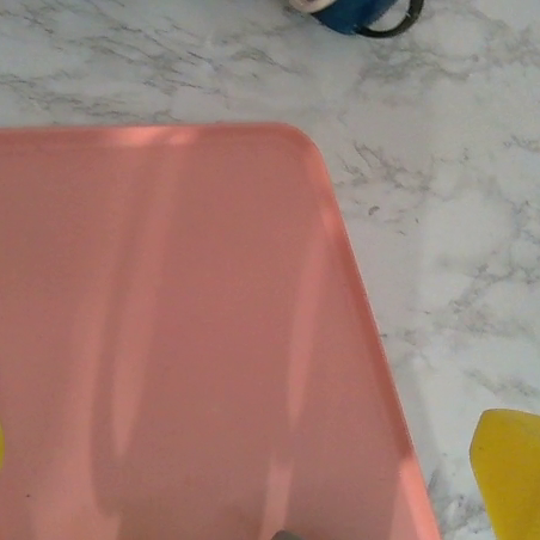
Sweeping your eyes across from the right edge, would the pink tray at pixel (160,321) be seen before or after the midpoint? after
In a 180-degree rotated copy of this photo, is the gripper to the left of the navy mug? no
